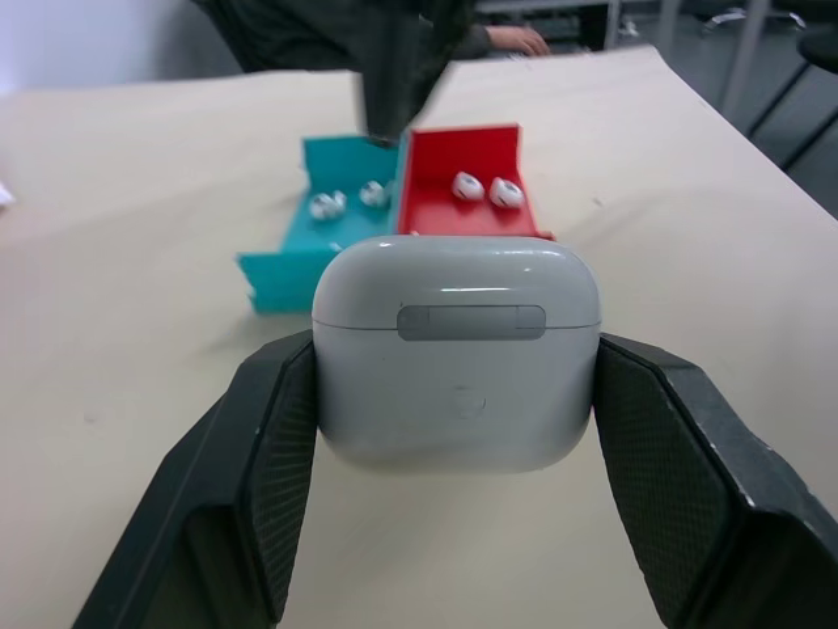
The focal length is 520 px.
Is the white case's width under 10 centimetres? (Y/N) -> Y
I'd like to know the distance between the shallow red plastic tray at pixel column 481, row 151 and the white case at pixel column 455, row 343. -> Approximately 30.9 centimetres.
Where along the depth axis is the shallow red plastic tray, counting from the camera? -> The depth is 36.9 centimetres.
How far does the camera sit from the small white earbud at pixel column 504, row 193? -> 34.5 centimetres or so.
